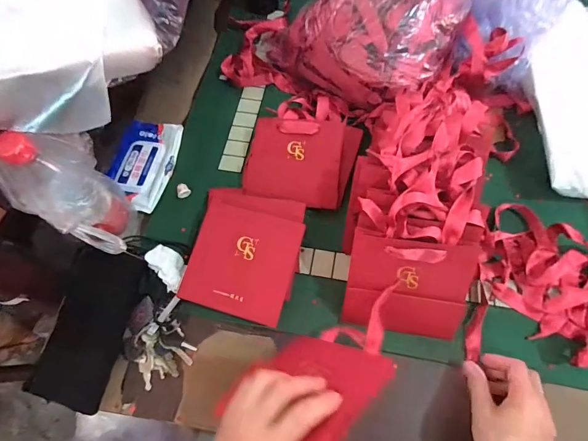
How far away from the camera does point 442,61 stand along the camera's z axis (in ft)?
1.830

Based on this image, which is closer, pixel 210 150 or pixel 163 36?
pixel 163 36

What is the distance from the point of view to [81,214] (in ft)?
1.350

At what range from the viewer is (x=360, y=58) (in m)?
0.523

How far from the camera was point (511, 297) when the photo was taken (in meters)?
0.467

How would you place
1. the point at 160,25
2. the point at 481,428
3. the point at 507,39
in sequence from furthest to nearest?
the point at 507,39
the point at 160,25
the point at 481,428

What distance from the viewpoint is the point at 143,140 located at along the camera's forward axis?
1.923 feet

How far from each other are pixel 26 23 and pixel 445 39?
533 mm

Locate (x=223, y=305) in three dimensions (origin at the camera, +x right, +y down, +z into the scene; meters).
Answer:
(-0.091, 0.110, 0.459)

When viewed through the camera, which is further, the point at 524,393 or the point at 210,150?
the point at 210,150

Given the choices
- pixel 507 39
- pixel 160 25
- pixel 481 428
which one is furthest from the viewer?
pixel 507 39

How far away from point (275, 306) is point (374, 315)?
4.94 inches

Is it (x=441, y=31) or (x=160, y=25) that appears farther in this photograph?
(x=441, y=31)

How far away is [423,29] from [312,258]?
0.374 meters

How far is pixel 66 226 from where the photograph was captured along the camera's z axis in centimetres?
39.4

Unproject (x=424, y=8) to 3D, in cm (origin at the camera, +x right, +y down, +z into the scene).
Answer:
(18.7, -30.3, 50.5)

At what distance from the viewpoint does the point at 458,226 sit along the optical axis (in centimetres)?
38.6

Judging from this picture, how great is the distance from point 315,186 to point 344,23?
0.812ft

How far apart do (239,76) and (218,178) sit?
0.672 feet

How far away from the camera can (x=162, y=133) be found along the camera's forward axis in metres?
0.594

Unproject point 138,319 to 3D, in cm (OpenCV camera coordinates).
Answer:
(-20.9, 13.3, 47.5)

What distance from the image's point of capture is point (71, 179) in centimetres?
39.2

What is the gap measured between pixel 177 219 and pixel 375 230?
1.010ft
